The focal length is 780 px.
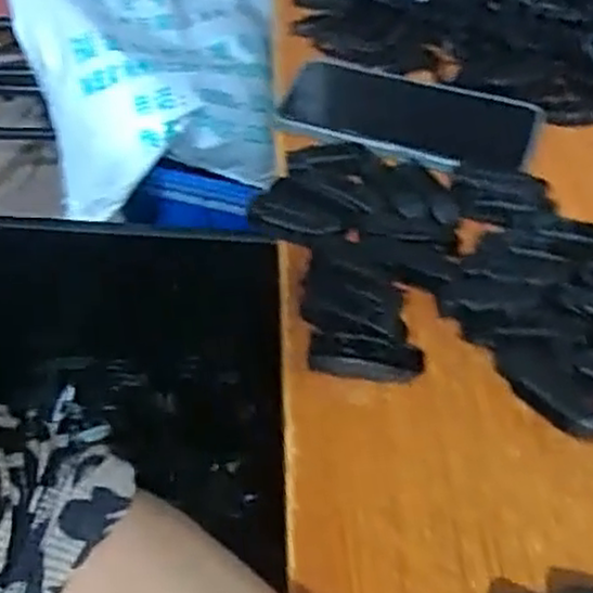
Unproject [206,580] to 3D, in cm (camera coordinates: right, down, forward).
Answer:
(-3.4, 10.3, 29.8)

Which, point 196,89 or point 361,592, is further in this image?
point 196,89

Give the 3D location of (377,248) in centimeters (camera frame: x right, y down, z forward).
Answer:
(4.4, -2.8, 44.3)

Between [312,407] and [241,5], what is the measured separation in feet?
2.441

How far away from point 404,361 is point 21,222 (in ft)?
1.945

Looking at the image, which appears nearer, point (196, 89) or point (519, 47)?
point (519, 47)

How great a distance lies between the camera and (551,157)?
50.4cm

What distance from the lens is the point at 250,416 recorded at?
98.2 centimetres

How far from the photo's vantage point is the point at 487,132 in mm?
518

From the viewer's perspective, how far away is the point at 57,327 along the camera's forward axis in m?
0.947

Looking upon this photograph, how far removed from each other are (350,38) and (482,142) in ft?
0.443

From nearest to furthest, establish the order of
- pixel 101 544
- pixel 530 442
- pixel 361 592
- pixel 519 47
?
pixel 101 544
pixel 361 592
pixel 530 442
pixel 519 47

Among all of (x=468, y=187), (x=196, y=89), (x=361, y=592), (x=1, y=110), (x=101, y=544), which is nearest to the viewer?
(x=101, y=544)

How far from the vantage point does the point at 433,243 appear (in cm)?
45.5

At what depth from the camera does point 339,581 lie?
0.346 meters

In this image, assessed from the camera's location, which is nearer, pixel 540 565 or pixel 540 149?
pixel 540 565

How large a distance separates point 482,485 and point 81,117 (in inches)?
25.84

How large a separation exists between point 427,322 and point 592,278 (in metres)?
0.090

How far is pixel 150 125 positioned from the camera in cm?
85.0

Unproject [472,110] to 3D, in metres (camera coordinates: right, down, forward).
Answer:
(0.116, -0.125, 0.529)

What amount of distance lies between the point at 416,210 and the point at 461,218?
26mm

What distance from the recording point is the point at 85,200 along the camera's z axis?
0.890 m

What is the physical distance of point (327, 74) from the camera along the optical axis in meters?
0.560
